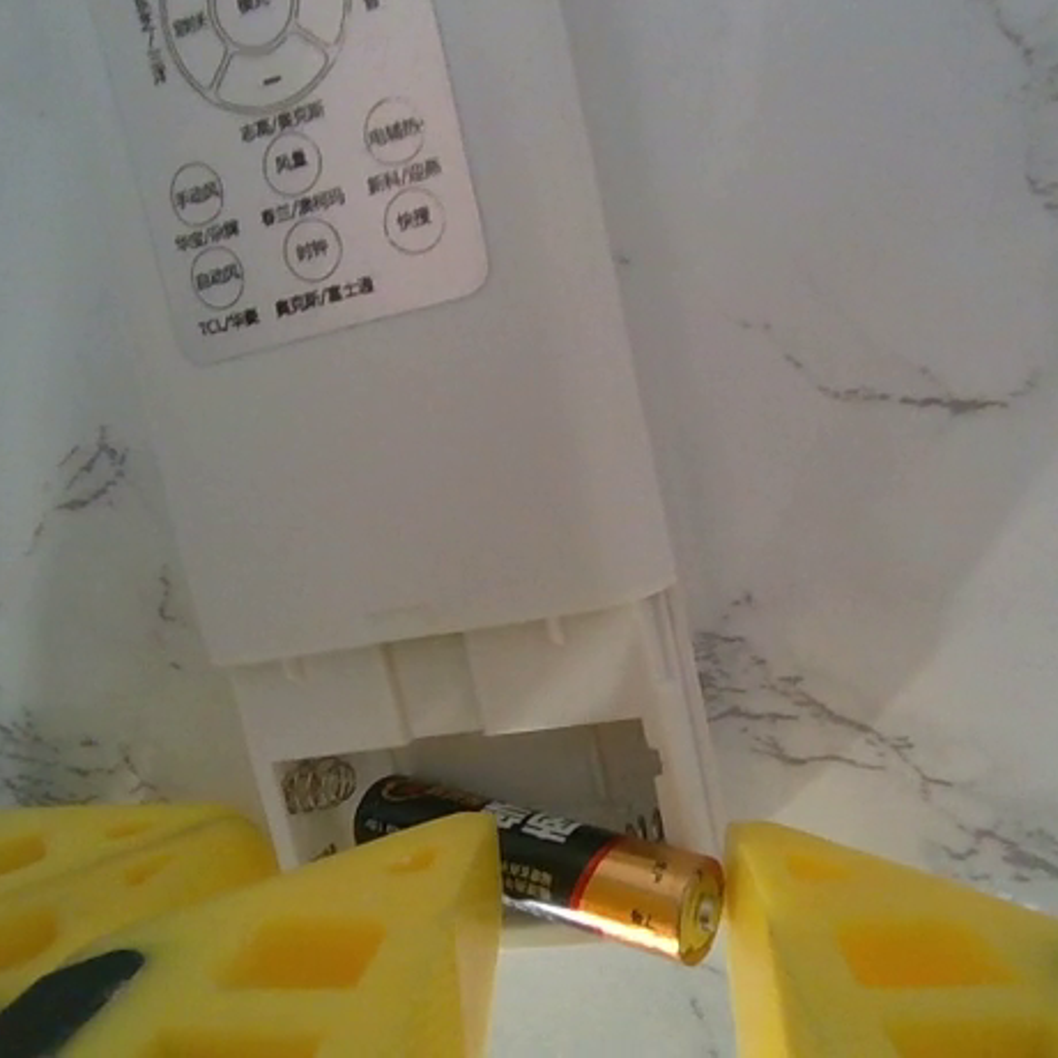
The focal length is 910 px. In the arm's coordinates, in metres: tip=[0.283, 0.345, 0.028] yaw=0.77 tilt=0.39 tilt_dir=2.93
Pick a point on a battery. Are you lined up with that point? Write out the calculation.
Battery: pixel (635, 891)
Where the gripper would land: (612, 863)
Offset right in the image: about 0.004 m
Offset up in the image: about -0.001 m
Image right, in the arm's axes = (cos(yaw), sin(yaw)) = (cos(0.77), sin(0.77)) = (0.718, 0.696)
Image up, in the arm's axes = (-sin(yaw), cos(yaw)) = (-0.696, 0.718)
Move = offset right * image right + offset up * image up = 0.004 * (0.718, 0.696) + (-0.001) * (-0.696, 0.718) = (0.004, 0.002) m
Target = tip + move = (0.283, 0.345) + (0.004, 0.002) = (0.287, 0.347) m
Length of the move = sqrt(0.004^2 + 0.002^2) = 0.004 m
Lined up (within 0.02 m)? 0.004 < 0.02, so yes
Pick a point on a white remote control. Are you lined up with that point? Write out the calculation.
White remote control: pixel (277, 79)
Where the gripper would land: (612, 863)
Offset right in the image: about -0.032 m
Offset up in the image: about 0.079 m
Image right, in the arm's axes = (cos(yaw), sin(yaw)) = (cos(0.77), sin(0.77)) = (0.718, 0.696)
Image up, in the arm's axes = (-sin(yaw), cos(yaw)) = (-0.696, 0.718)
Move = offset right * image right + offset up * image up = -0.032 * (0.718, 0.696) + 0.079 * (-0.696, 0.718) = (-0.078, 0.034) m
Target = tip + move = (0.283, 0.345) + (-0.078, 0.034) = (0.205, 0.379) m
Length of the move = sqrt((-0.078)^2 + 0.034^2) = 0.085 m
Lined up (within 0.02 m)? 0.085 >= 0.02, so no
